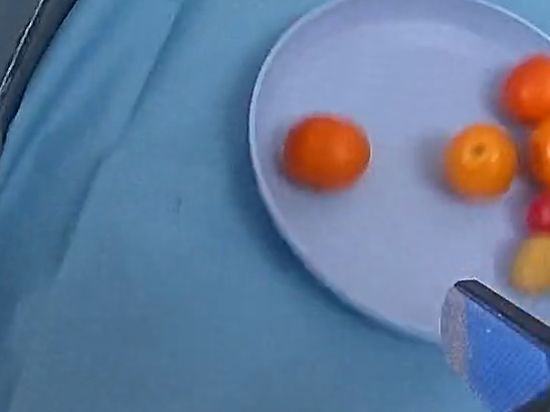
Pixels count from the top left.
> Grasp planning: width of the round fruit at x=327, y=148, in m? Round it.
0.04 m.
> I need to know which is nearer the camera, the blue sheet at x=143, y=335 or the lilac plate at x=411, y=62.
The blue sheet.
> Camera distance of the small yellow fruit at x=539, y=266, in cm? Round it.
30 cm.
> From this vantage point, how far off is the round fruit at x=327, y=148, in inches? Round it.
12 in.
